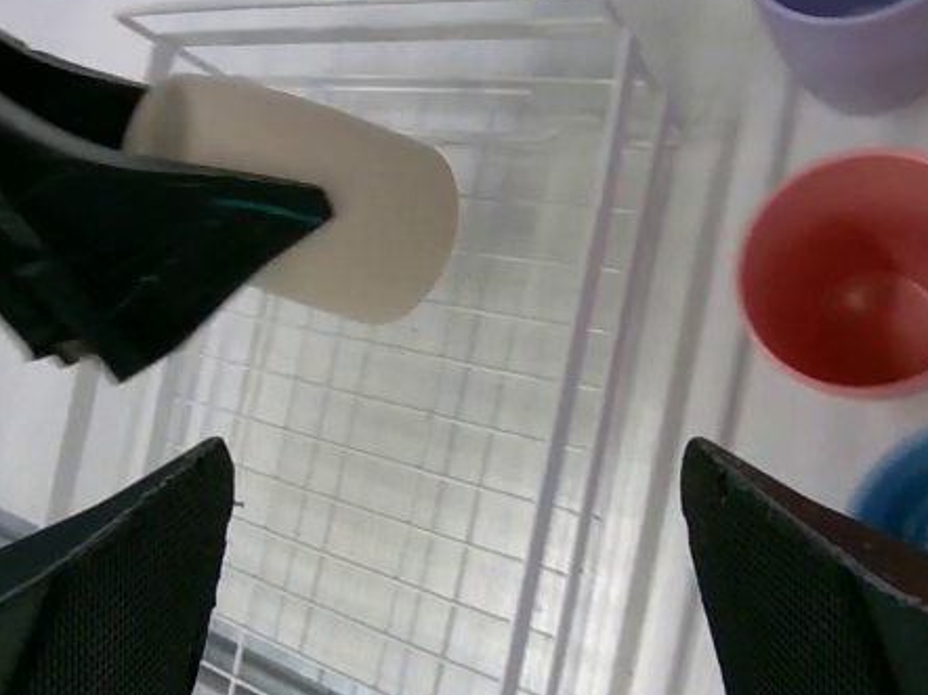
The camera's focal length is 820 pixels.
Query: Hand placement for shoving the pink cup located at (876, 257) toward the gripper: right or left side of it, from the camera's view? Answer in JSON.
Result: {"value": "right"}
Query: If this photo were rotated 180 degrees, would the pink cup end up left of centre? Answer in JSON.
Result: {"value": "yes"}
